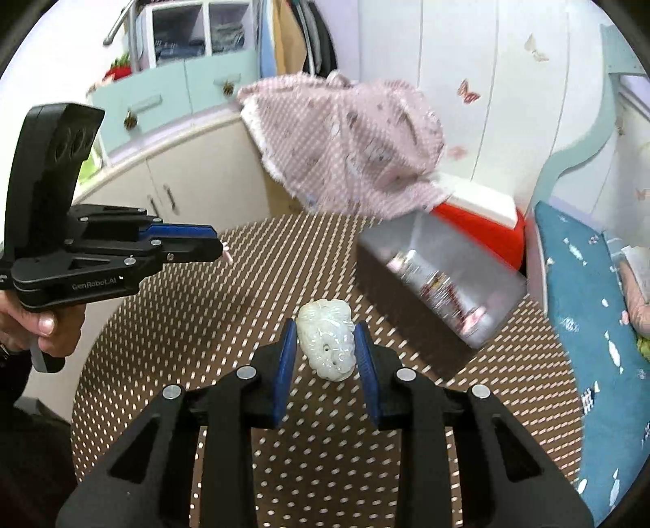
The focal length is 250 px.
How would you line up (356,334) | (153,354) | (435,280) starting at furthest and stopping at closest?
(435,280) → (153,354) → (356,334)

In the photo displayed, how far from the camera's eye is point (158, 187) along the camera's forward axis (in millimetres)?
693

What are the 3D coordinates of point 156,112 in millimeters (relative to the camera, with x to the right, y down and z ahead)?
(-602, -547, 621)

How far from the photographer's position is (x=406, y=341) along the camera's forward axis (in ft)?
0.704

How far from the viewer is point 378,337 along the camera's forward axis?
223 millimetres

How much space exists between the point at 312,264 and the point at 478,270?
0.185 metres

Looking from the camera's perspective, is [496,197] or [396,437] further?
[496,197]

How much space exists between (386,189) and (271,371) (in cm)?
110.7

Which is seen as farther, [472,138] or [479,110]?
[472,138]

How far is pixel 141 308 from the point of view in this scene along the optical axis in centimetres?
24.7

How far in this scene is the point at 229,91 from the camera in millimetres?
801

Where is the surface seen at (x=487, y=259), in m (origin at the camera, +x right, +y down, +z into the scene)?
(0.152, -0.005, 0.199)

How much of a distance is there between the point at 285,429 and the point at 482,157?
1.461 m

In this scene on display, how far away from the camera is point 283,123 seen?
0.799 metres

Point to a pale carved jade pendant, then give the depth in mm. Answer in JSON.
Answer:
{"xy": [327, 342], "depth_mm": 118}

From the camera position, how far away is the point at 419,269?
0.277m

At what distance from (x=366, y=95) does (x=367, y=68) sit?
64.1 cm

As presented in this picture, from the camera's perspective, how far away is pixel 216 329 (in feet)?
0.760
